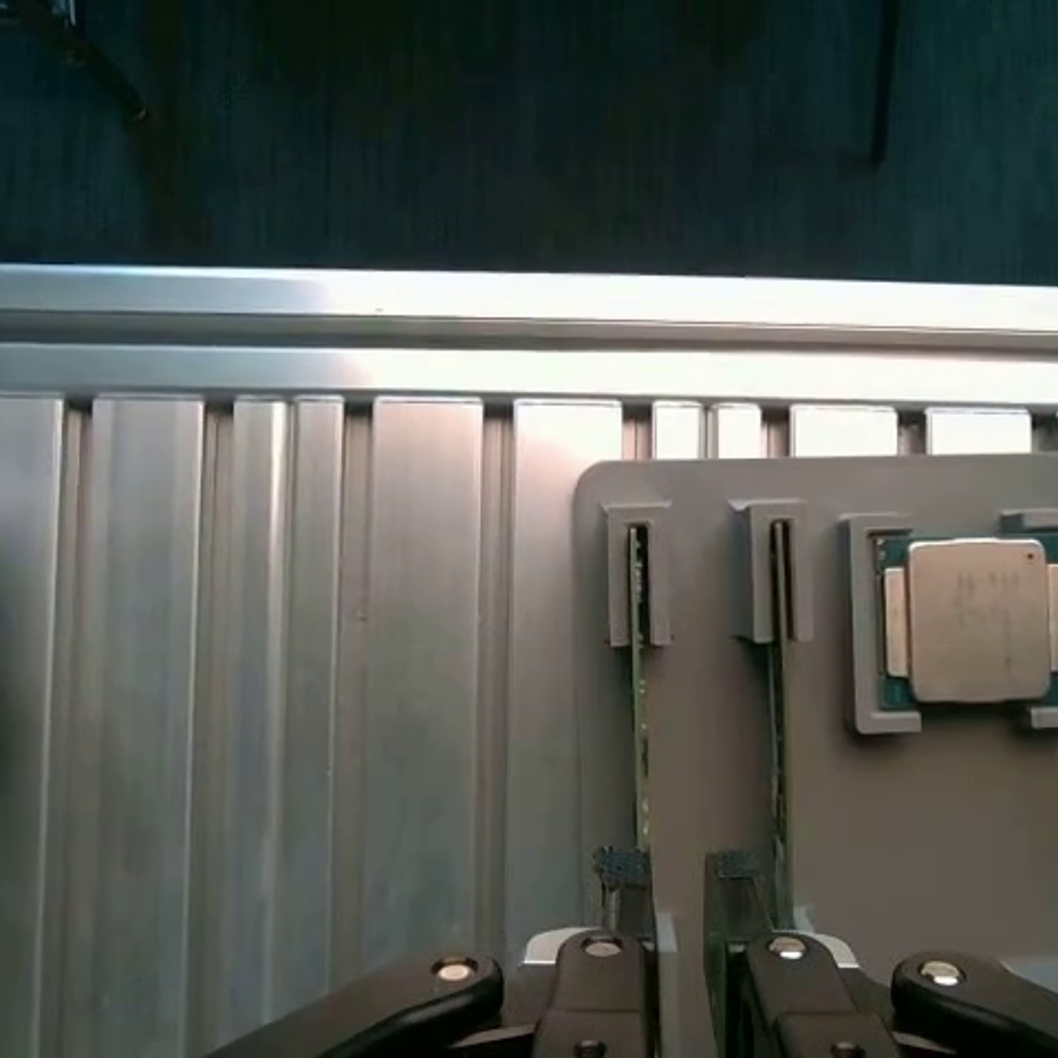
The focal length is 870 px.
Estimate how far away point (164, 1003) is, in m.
0.237
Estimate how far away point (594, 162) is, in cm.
111.0
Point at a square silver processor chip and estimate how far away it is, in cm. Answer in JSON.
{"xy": [979, 596], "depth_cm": 22.9}
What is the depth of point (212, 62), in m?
1.094
